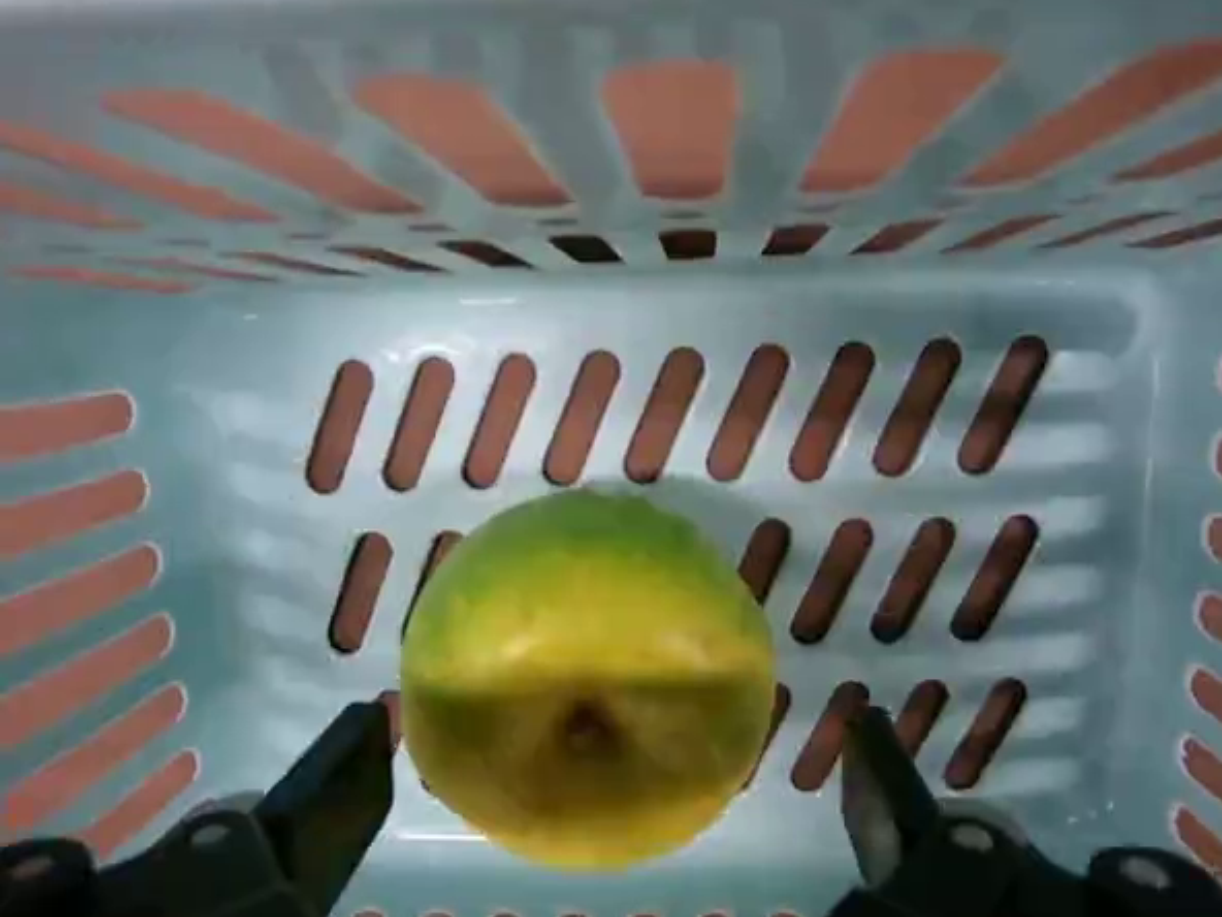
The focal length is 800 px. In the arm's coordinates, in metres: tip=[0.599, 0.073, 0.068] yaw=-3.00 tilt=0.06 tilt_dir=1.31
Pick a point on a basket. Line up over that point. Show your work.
Basket: at (622, 368)
Going straight down, the gripper lands at: (621, 721)
Error right in the picture: about -0.005 m
Error up in the picture: about 0.063 m
Picture right, in the arm's axes = (cos(yaw), sin(yaw)) = (cos(-3.00), sin(-3.00)) = (-0.990, -0.141)
Picture up, in the arm's axes = (-sin(yaw), cos(yaw)) = (0.141, -0.990)
Move = error right * picture right + error up * picture up = -0.005 * (-0.990, -0.141) + 0.063 * (0.141, -0.990) = (0.014, -0.062) m
New position = tip + move = (0.599, 0.073) + (0.014, -0.062) = (0.613, 0.011) m
Distance to move = sqrt(0.014^2 + (-0.062)^2) = 0.064 m
Lined up already (within 0.02 m)? 0.064 >= 0.02, so no
